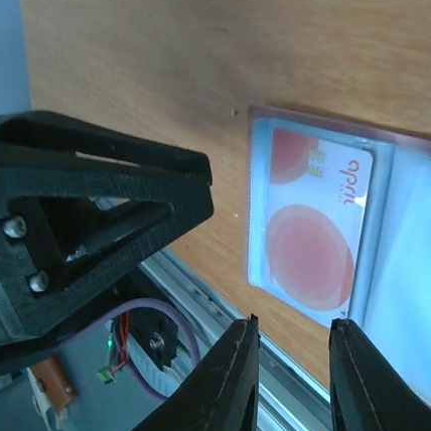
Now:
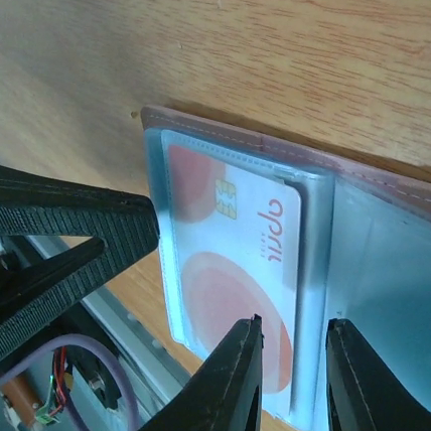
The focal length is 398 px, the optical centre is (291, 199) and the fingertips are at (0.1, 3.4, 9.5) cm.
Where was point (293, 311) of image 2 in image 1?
[358, 239]
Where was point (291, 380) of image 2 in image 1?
[350, 293]
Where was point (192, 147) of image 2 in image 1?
[294, 129]
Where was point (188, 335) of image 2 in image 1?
[265, 276]
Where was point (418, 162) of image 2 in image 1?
out of view
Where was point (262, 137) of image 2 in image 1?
[342, 123]
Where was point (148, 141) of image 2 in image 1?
[255, 127]
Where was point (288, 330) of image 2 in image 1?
[352, 254]
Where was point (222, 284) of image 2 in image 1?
[302, 227]
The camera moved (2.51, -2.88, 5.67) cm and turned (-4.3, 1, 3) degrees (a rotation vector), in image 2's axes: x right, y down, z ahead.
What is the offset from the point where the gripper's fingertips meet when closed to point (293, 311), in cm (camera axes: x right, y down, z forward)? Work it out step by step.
In image 1: (358, 239)
Lens distortion: small
Without the rotation = (358, 239) rotated by (4.3, -1, -3) degrees = (352, 206)
Shift in y = 206 - 311 = -105 px
Pixels from centre = 206 - 199 = 7 px
Depth = (focal length * move down - pixels from centre * move ahead) / shift = (398 * (-2.88) - 7 * 5.67) / (-105) = (-1146.24 - 39.69) / (-105) = -1185.93 / (-105) = 11.3 cm
Right of the camera = (x - centre x) * depth / focal length = (293 - 291) * 11.3 / 398 = 0.1 cm
Down from the camera = (y - centre y) * depth / focal length = (311 - 199) * 11.3 / 398 = 3.2 cm
From the fingertips = (right, down, depth) - fingertips = (0.1, 3.2, 11.3) - (0.1, 3.4, 9.5) = (0.0, -0.2, 1.8) cm
If I closed now, would that point be between the fingertips? no
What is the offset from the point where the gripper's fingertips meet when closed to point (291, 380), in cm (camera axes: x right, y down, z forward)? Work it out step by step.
In image 1: (350, 293)
Lens distortion: small
Without the rotation = (350, 293) rotated by (4.3, -1, -3) degrees = (346, 259)
Shift in y = 259 - 380 = -121 px
Pixels from centre = 259 - 199 = 60 px
Depth = (focal length * move down - pixels from centre * move ahead) / shift = (398 * (-2.88) - 60 * 5.67) / (-121) = (-1146.24 - 340.2) / (-121) = -1486.44 / (-121) = 12.3 cm
Right of the camera = (x - centre x) * depth / focal length = (291 - 291) * 12.3 / 398 = 0.0 cm
Down from the camera = (y - centre y) * depth / focal length = (380 - 199) * 12.3 / 398 = 5.6 cm
From the fingertips = (right, down, depth) - fingertips = (0.0, 5.6, 12.3) - (0.1, 3.4, 9.5) = (-0.1, 2.2, 2.8) cm
If I closed now, would that point be between the fingertips? no
